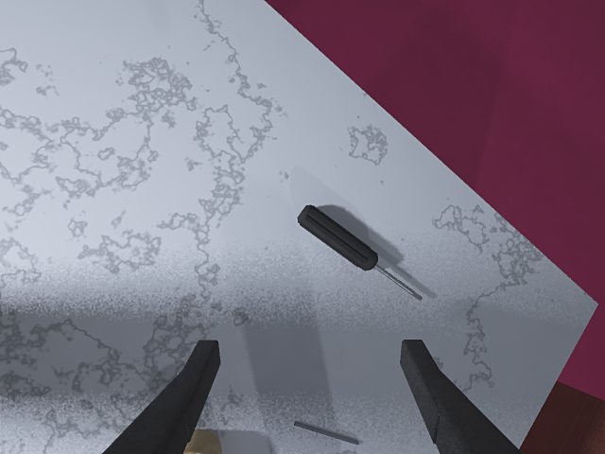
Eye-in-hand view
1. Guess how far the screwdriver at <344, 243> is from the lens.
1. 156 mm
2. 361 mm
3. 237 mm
3. 237 mm
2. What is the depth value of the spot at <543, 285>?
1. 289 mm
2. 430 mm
1. 289 mm
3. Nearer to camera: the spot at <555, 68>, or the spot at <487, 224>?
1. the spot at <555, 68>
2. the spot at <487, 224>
2. the spot at <487, 224>
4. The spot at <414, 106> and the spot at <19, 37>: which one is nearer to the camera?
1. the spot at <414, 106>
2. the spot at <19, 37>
2. the spot at <19, 37>
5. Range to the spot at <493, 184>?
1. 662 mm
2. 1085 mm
2. 1085 mm
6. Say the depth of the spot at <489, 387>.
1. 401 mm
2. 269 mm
2. 269 mm
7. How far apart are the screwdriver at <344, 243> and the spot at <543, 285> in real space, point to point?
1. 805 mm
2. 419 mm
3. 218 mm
3. 218 mm
